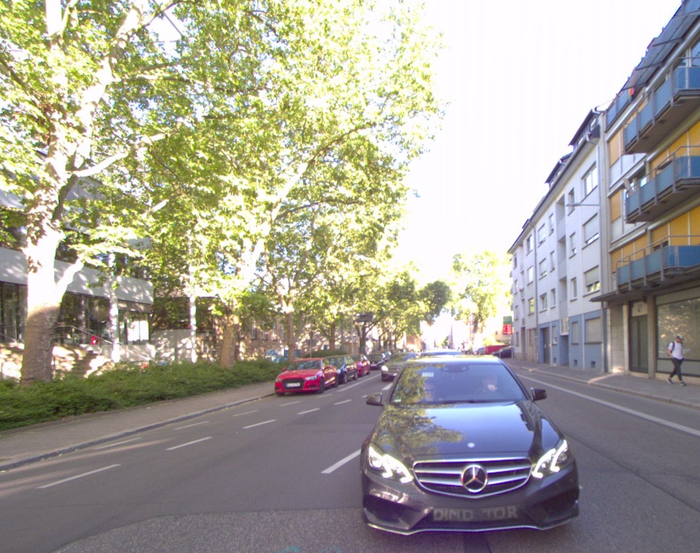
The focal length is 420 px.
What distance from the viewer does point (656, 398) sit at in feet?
34.6

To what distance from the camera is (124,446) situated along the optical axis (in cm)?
915

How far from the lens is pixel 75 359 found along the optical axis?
21194mm

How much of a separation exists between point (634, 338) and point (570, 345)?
904 cm

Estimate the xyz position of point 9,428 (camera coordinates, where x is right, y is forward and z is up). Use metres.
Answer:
(-6.78, 9.75, -3.23)

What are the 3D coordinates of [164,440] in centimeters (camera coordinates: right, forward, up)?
(-383, 945, -355)

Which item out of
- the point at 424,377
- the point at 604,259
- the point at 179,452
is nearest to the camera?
the point at 424,377

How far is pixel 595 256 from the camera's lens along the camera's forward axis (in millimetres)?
21179

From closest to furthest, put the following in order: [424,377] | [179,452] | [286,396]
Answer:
[424,377]
[179,452]
[286,396]

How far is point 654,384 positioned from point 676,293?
136 inches

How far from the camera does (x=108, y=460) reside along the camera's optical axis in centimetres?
781

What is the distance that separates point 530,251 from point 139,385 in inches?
1294

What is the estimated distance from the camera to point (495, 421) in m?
3.90

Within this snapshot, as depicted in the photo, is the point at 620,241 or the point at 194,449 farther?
the point at 620,241

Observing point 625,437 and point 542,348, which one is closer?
point 625,437

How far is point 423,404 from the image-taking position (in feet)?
16.8

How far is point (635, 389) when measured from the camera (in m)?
12.6

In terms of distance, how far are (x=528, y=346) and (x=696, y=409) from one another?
31194mm

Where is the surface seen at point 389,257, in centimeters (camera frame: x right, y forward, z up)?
(337, 3355, 135)

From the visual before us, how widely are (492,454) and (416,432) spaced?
923 millimetres

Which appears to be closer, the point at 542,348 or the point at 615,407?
the point at 615,407

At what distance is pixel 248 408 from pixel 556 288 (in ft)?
76.7

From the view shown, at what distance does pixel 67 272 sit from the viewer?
41.6 feet
